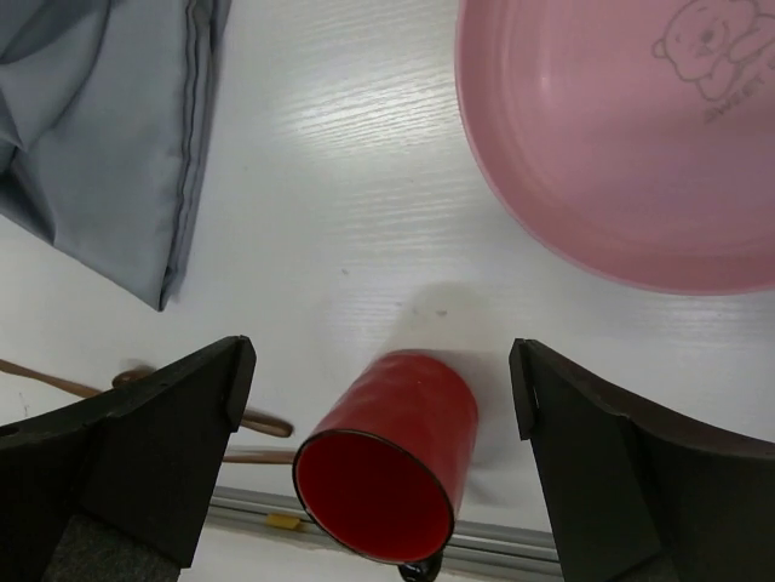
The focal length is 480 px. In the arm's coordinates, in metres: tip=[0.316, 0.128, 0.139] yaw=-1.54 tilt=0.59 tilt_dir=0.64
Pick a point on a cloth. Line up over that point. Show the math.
Cloth: at (109, 79)
Going straight down, the gripper lands at: (471, 239)
Gap right in the image ≈ -0.228 m
Gap up in the image ≈ 0.080 m
Image right, in the arm's axes = (cos(yaw), sin(yaw)) = (cos(-1.54), sin(-1.54)) = (0.031, -1.000)
Image up, in the arm's axes = (-sin(yaw), cos(yaw)) = (1.000, 0.031)
Move = gap right × image right + gap up × image up = -0.228 × (0.031, -1.000) + 0.080 × (1.000, 0.031) = (0.073, 0.230) m
Target = tip + move = (0.316, 0.128) + (0.073, 0.230) = (0.389, 0.358) m
Length of the move = √(0.073² + 0.230²) = 0.241 m
Lined up before moving (within 0.02 m)? 0.241 ≥ 0.02, so no
